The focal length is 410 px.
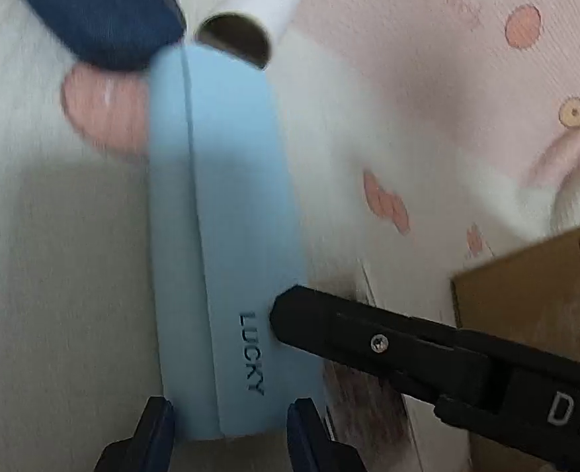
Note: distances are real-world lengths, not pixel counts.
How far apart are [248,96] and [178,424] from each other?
13.0 cm

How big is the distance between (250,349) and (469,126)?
456mm

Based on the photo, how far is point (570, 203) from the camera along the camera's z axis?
20.46 inches

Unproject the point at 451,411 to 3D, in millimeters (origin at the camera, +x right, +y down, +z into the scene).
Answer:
(36, 36, 77)

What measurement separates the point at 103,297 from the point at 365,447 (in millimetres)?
141

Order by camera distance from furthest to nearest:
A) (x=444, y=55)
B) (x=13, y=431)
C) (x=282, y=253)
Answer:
(x=444, y=55) → (x=282, y=253) → (x=13, y=431)

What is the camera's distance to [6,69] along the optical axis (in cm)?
12.1

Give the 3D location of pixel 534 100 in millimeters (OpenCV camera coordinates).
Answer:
(348, -205, 481)

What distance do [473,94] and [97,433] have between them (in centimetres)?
49.7

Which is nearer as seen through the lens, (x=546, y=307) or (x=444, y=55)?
(x=546, y=307)

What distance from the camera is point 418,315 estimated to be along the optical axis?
260 millimetres

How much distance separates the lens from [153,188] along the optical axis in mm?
135

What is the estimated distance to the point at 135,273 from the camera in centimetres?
13.1

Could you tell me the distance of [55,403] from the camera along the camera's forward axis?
0.308ft

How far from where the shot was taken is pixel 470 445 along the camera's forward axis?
259 millimetres

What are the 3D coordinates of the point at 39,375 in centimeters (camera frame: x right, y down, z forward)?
(-7.1, 3.7, 9.4)

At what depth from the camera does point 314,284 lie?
193 mm

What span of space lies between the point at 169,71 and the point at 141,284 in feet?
0.29

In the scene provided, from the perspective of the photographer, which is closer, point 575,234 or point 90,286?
point 90,286

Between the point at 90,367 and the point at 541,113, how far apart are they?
0.63 meters

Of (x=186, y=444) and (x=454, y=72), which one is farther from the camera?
(x=454, y=72)

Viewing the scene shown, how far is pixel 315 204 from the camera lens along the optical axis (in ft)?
0.72

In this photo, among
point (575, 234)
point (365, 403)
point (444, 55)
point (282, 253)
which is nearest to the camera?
point (282, 253)
